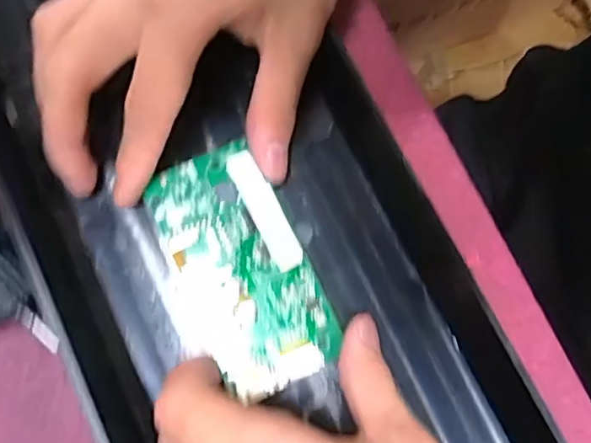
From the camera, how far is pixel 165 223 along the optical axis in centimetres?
23.6

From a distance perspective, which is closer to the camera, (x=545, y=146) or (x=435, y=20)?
(x=545, y=146)

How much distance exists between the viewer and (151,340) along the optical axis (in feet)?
0.756

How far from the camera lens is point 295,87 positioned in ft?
0.760

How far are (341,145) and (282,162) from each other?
3.1cm

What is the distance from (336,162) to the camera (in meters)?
0.250

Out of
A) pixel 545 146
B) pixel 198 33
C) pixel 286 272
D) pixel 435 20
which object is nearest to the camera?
pixel 198 33

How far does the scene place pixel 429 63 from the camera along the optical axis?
865 mm

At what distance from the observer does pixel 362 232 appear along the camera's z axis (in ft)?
0.805

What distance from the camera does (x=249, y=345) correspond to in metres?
0.222

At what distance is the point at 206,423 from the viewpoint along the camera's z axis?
0.168m

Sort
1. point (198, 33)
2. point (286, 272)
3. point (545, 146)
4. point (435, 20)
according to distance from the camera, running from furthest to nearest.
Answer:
point (435, 20) → point (545, 146) → point (286, 272) → point (198, 33)

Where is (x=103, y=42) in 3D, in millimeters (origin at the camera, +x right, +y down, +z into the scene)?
(-68, -63, 211)

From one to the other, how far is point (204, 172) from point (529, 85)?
1.050 ft

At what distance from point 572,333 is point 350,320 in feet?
0.853

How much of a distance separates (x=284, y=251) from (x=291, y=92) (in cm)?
6.3

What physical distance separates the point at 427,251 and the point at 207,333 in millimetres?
111

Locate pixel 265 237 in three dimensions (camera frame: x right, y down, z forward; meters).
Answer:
(-0.012, 0.007, 0.233)

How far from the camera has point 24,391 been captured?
9.28 inches

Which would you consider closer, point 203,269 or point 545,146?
point 203,269

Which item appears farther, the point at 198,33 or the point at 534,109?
the point at 534,109

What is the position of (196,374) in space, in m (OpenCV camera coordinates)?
(-0.032, 0.050, 0.193)

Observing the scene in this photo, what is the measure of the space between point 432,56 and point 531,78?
0.425 m
